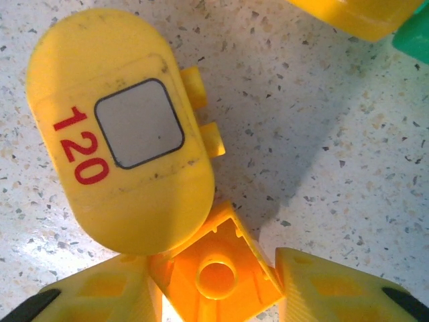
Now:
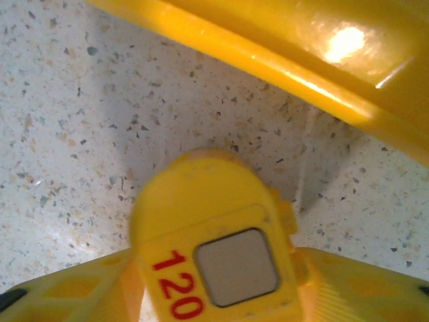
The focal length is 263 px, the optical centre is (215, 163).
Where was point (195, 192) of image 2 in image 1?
[92, 44]
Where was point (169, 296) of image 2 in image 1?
[73, 159]
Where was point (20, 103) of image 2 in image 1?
out of view
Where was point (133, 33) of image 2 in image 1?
out of view
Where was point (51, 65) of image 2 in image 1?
out of view
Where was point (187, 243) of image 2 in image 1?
[87, 98]
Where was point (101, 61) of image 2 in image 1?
out of view
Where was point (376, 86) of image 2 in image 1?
out of view
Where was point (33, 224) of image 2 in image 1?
out of view
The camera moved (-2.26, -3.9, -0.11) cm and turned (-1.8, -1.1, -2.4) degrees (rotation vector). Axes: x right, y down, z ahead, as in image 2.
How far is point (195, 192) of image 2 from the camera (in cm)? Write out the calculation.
Same point in image 1: (92, 44)
Lens distortion: small
Corrected for the turn = (92, 44) rotated by (1.8, 1.1, 2.4) degrees = (102, 30)
Disparity in y = 30 - 192 = -162 px
Pixels from centre = 30 - 163 = -133 px
Depth = (focal length · move down - pixels from centre · move ahead) / disparity = (263 · (-3.9) - (-133) · (-0.11)) / (-162) = (-1025.7 - 14.63) / (-162) = -1040.33 / (-162) = 6.4 cm
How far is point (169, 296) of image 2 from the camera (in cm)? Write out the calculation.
Same point in image 1: (73, 159)
Lens distortion: small
Corrected for the turn = (73, 159) rotated by (1.8, 1.1, 2.4) degrees = (80, 145)
Disparity in y = 145 - 296 = -151 px
Pixels from centre = 145 - 163 = -18 px
Depth = (focal length · move down - pixels from centre · move ahead) / disparity = (263 · (-3.9) - (-18) · (-0.11)) / (-151) = (-1025.7 - 1.98) / (-151) = -1027.68 / (-151) = 6.8 cm
